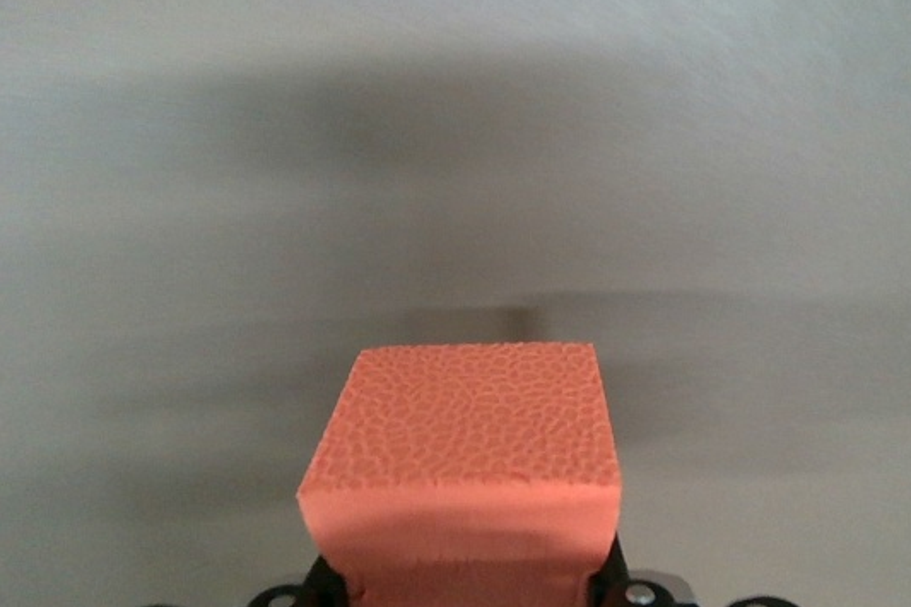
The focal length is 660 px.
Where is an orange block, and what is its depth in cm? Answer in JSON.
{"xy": [458, 491], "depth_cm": 12.2}
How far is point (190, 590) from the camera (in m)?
0.252
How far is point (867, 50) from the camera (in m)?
0.177
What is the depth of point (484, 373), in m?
0.157
